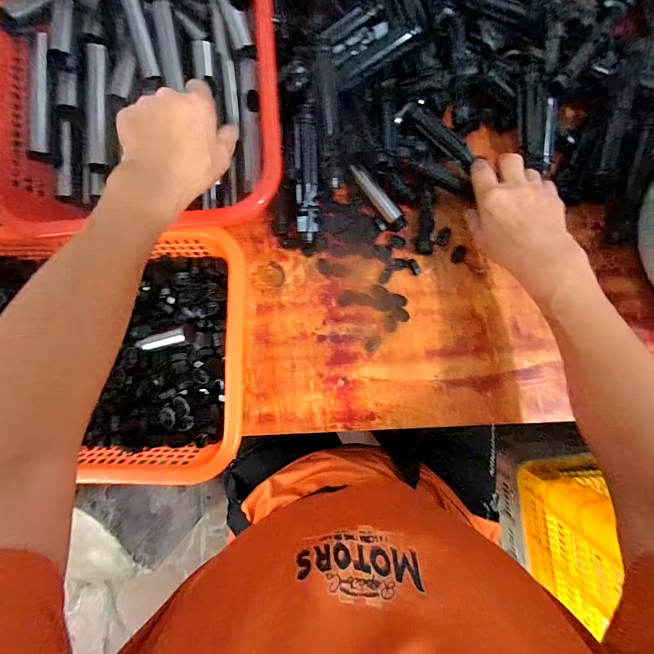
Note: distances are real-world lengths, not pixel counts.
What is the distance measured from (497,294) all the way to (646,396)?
0.188 meters

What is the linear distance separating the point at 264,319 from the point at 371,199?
196mm

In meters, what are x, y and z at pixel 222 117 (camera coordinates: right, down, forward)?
(-0.115, -0.233, 0.378)

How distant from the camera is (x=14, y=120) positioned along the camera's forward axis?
1.196 feet

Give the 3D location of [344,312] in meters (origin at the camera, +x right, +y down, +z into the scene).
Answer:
(0.023, -0.018, 0.419)

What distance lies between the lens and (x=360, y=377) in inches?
16.14

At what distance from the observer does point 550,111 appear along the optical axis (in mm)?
373

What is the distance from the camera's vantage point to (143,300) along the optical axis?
15.28 inches

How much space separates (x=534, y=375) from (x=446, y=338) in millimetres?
110

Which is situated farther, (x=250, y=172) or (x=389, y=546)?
(x=250, y=172)

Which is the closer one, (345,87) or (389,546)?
(389,546)

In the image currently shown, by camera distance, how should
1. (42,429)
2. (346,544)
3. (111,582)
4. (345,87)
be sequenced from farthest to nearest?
(111,582) → (345,87) → (346,544) → (42,429)

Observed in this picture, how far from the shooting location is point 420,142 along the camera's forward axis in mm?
397

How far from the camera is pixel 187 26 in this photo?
1.238 feet

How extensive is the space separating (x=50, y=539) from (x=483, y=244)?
1.372ft

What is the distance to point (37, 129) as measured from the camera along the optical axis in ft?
1.217

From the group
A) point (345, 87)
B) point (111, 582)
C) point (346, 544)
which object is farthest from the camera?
point (111, 582)

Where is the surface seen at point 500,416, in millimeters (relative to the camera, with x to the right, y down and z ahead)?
(206, 106, 394)

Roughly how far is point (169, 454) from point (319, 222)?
30.9 cm

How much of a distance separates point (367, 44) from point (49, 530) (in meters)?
0.509

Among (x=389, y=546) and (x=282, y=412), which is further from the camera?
(x=282, y=412)

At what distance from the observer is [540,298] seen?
0.304 m

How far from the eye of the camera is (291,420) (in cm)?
41.0
